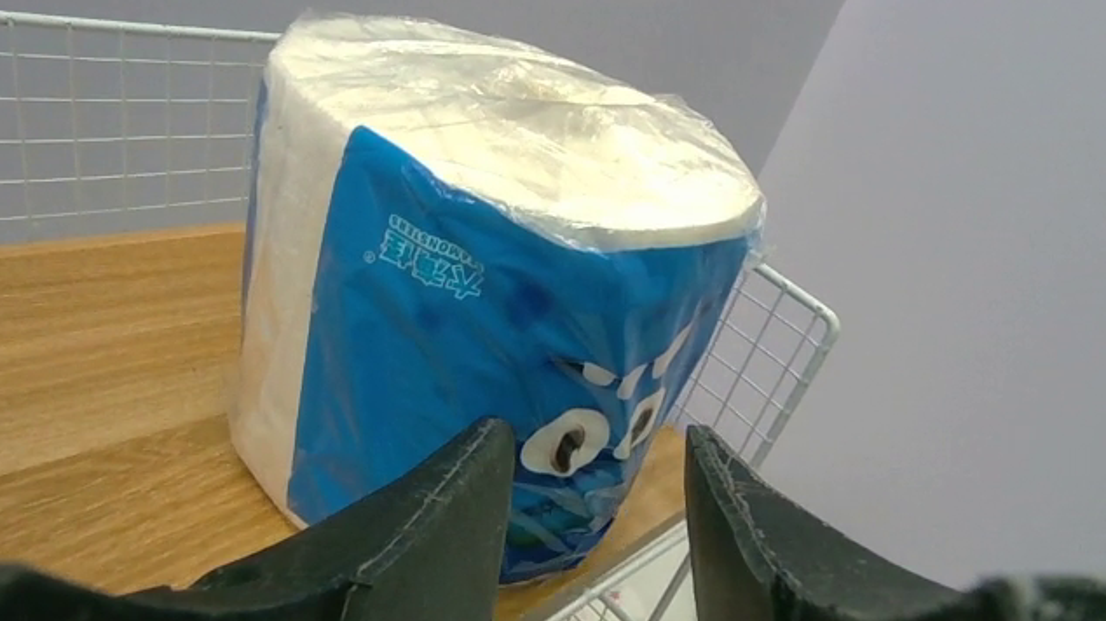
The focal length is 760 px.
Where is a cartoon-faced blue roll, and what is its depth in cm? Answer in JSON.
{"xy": [508, 210], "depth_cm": 12.7}
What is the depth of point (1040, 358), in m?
0.661
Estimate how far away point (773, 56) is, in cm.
70.5
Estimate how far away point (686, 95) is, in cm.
65.4
